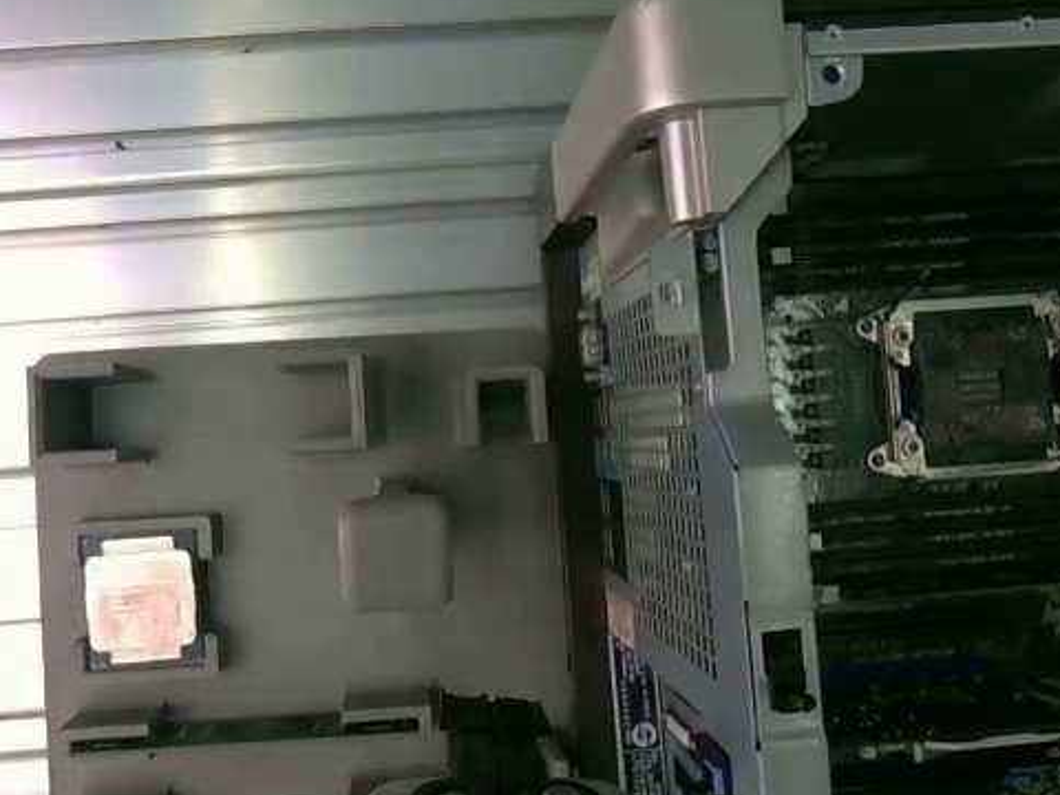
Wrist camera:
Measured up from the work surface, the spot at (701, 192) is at 15.7 centimeters.
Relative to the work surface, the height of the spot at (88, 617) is 1.7 centimeters.
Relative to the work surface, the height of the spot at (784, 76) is 16.3 centimeters.
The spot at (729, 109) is 16.1 centimeters above the work surface.
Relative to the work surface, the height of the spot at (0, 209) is 0.0 centimeters.
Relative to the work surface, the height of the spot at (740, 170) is 16.0 centimeters.
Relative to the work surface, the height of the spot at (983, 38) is 16.0 centimeters.
